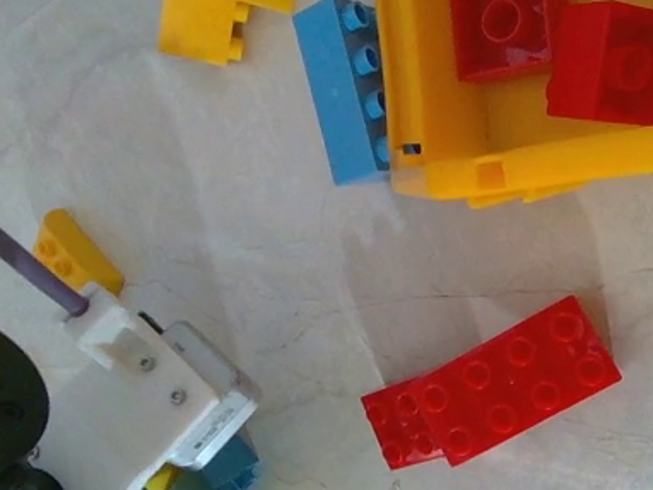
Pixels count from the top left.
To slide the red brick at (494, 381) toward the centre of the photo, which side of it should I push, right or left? Right.
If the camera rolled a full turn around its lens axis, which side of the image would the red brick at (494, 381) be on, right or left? Right.
